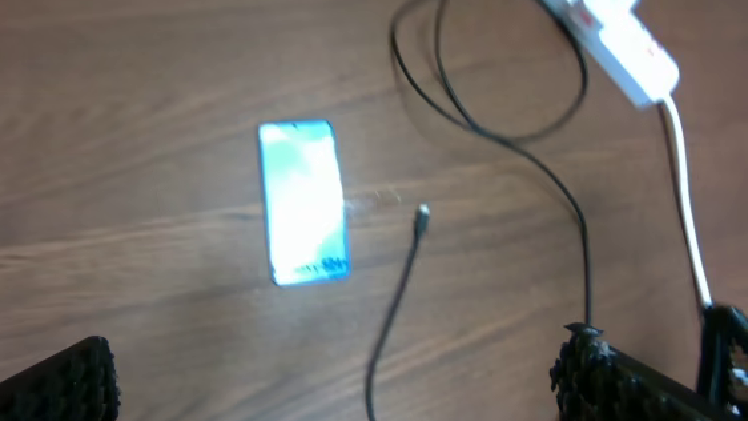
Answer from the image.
the phone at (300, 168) offset from fingertips along pointing direction	13.1 inches
the phone offset from gripper (L/R)	0.9 inches left
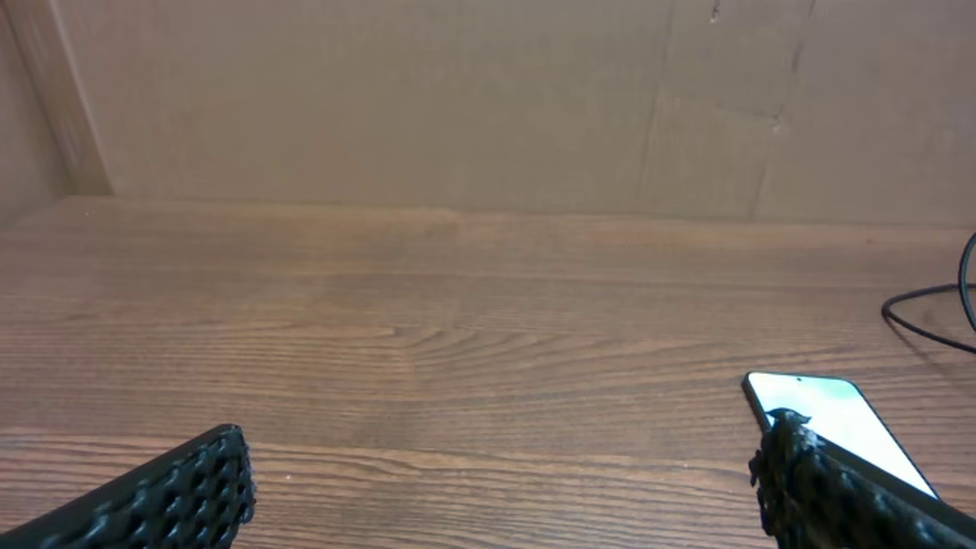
the phone offset from fingertips along pointing direction	7.6 inches
the phone offset from gripper (L/R)	9.1 inches right
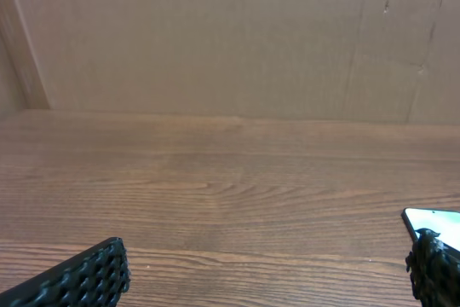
the phone offset from fingertips along pointing direction	7.6 inches
the phone offset from gripper (L/R)	9.1 inches right
